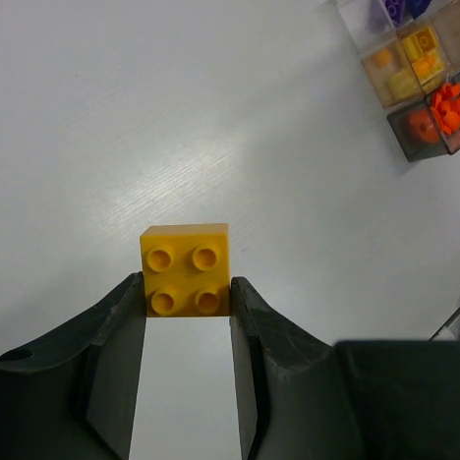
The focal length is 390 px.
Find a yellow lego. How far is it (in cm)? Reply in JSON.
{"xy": [185, 259], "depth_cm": 13.9}
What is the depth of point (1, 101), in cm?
36.0
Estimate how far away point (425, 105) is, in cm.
46.1
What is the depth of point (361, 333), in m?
0.49
